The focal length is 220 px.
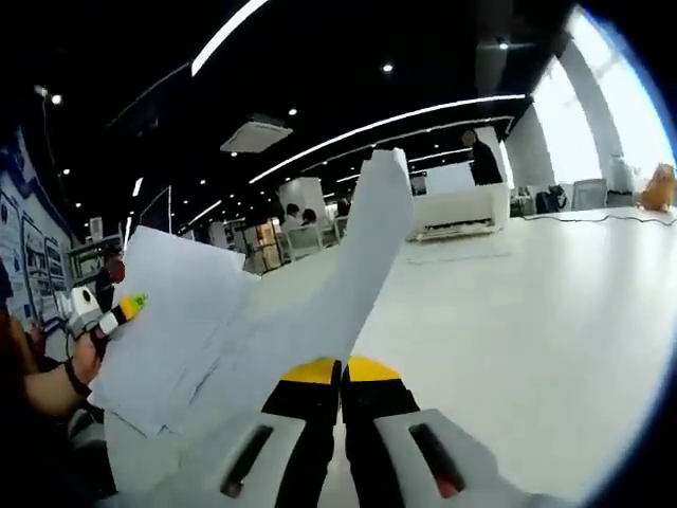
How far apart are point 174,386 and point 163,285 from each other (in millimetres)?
161

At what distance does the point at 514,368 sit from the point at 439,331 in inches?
3.61

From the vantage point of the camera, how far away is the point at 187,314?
0.27m

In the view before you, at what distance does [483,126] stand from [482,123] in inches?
3.86

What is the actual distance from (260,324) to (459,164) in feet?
3.28

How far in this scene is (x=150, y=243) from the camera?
0.26 meters

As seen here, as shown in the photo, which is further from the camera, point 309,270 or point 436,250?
point 309,270

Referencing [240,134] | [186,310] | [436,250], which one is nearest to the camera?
[186,310]

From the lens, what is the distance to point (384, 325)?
0.24 meters

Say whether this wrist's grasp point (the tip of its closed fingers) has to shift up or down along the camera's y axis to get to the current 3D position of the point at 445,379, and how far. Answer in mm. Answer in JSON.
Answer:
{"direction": "down", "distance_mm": 32}

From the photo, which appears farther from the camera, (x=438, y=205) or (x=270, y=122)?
(x=270, y=122)

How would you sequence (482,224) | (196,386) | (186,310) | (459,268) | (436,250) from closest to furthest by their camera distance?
1. (196,386)
2. (186,310)
3. (459,268)
4. (436,250)
5. (482,224)

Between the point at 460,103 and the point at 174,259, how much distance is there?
179.24 inches

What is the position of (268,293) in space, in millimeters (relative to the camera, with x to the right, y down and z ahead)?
(-169, 86, 509)

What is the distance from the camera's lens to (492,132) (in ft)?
12.80

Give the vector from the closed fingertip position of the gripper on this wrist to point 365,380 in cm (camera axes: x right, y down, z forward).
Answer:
(0.0, -0.4, -4.6)

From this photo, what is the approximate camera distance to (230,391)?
0.543 ft

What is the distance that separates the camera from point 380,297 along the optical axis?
1.072 feet

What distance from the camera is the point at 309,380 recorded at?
0.271 feet

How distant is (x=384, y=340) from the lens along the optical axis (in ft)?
0.69

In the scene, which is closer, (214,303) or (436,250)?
(214,303)

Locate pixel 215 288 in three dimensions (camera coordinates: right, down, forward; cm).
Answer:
(-18.9, 4.7, 30.3)

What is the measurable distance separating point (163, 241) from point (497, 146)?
6.18 metres

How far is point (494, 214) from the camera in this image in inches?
22.90

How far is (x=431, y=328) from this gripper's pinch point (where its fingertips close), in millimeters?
114

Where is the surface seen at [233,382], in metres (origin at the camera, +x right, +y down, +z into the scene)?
(-0.105, 0.125, 0.179)

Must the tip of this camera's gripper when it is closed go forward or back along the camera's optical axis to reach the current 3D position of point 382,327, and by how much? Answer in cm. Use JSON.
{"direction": "forward", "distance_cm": 10.9}
